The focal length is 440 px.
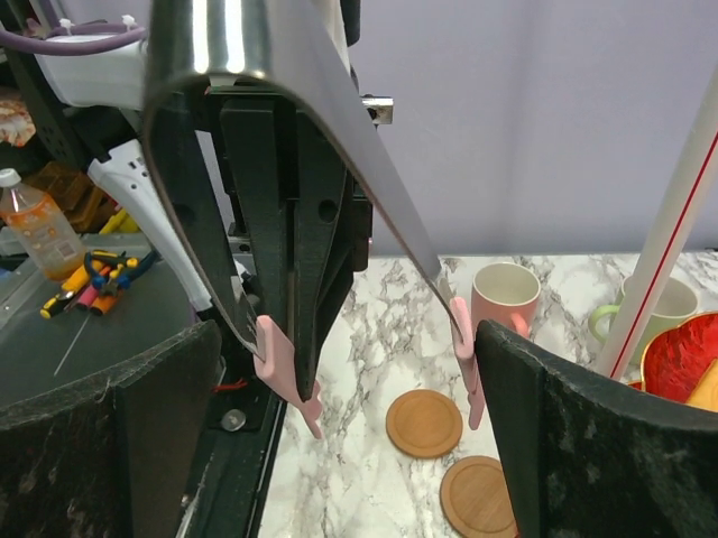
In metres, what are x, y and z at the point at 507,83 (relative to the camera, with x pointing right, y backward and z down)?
(0.204, -0.613, -0.265)

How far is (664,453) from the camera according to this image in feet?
0.20

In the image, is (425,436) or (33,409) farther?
(425,436)

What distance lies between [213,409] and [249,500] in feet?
0.42

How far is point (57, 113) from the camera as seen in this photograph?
408 mm

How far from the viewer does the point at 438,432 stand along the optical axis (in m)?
0.51

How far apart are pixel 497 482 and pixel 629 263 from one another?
44.9 centimetres

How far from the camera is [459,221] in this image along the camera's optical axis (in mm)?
768

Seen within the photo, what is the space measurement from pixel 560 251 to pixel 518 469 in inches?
29.89

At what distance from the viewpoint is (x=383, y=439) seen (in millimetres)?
515

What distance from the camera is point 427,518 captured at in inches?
17.53

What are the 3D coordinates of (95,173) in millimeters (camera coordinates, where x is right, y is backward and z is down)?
(-275, -449, -102)

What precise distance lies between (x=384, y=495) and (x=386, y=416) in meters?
0.09

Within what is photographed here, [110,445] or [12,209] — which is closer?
[110,445]

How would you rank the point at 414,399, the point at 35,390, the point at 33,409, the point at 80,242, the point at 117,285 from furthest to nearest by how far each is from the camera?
the point at 80,242 > the point at 117,285 > the point at 35,390 > the point at 414,399 > the point at 33,409

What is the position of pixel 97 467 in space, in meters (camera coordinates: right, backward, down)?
(-0.051, -0.083, 0.038)

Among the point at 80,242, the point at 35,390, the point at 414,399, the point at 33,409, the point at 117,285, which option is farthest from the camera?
the point at 80,242

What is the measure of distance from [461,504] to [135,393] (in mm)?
436

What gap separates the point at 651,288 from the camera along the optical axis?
36.0 cm

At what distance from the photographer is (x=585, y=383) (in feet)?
0.28

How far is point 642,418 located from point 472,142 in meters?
0.66

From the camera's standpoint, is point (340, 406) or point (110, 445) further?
point (340, 406)

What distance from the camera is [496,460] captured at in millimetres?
478
